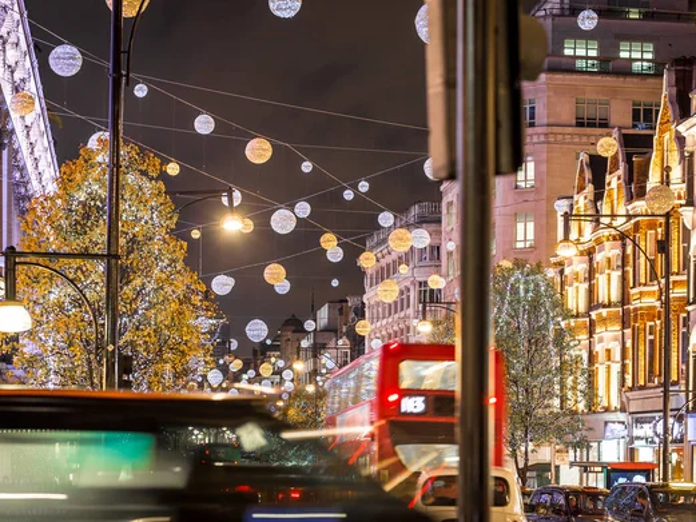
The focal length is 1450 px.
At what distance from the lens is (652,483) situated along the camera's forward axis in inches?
978

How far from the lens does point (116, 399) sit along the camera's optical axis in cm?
696

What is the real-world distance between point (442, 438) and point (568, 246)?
1877 centimetres

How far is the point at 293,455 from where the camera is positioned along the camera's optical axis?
741 cm

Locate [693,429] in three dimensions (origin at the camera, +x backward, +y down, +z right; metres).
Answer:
(-49.83, 5.76, 11.83)

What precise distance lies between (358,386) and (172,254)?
1450cm

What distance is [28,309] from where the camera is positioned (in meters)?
42.3

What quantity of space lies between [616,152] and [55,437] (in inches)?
2327

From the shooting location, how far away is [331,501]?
7.08 metres

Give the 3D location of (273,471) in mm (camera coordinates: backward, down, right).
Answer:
(-7207, 1047, -371)

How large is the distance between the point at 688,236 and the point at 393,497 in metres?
46.9

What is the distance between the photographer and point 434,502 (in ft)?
64.6

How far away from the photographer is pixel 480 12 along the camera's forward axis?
206 inches

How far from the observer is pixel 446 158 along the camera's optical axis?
528 centimetres

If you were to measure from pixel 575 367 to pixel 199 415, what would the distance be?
56.2 metres

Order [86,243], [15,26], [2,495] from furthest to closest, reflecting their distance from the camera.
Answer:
[15,26] → [86,243] → [2,495]

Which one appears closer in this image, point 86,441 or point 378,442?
point 86,441

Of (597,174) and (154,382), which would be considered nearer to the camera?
(154,382)

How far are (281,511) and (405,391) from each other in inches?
779

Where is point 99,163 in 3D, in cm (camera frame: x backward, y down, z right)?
(-4289, -288, -735)

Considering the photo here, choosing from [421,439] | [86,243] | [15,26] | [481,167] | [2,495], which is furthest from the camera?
[15,26]

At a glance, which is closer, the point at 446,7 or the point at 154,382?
the point at 446,7

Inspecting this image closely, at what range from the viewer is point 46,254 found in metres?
24.0
